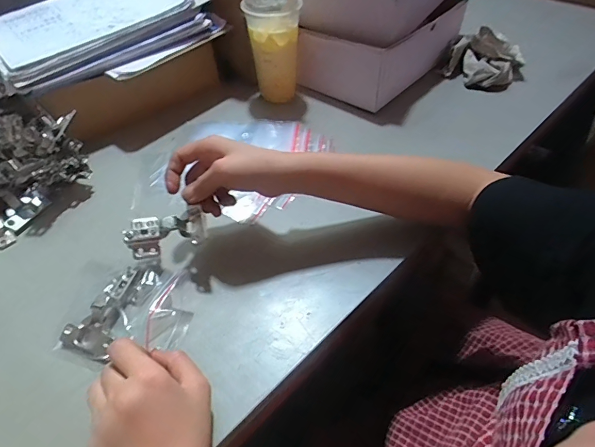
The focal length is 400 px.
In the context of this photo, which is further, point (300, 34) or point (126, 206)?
point (300, 34)

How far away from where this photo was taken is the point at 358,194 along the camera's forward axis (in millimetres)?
456

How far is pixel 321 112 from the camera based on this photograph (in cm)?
70.7

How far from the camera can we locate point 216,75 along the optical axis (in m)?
0.73

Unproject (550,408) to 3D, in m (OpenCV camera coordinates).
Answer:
(0.155, 0.112, 0.246)

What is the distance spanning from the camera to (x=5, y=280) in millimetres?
464

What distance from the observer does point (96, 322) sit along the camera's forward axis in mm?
416

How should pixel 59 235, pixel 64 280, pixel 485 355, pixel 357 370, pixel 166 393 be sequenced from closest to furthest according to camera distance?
pixel 166 393
pixel 64 280
pixel 59 235
pixel 485 355
pixel 357 370

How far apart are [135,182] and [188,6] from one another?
11.53 inches

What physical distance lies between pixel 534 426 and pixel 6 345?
1.538 ft

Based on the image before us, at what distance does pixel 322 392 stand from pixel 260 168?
0.42 m

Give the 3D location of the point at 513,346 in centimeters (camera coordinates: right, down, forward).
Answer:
(30.9, 17.6, 57.8)

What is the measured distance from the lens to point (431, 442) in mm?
472

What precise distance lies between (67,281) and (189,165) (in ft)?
0.63

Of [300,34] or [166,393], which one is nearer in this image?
[166,393]

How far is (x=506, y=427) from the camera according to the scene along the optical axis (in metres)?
0.28

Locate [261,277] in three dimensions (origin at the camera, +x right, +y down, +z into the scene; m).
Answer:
(-0.042, 0.064, 0.477)

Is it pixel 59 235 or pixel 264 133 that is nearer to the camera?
pixel 59 235

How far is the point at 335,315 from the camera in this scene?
1.391 ft

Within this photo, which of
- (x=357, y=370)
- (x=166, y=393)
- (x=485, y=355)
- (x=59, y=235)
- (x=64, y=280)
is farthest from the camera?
(x=357, y=370)

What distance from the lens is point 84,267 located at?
47.4 centimetres

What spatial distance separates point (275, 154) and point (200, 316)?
19.0 cm

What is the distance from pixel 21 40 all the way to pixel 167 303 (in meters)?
0.48
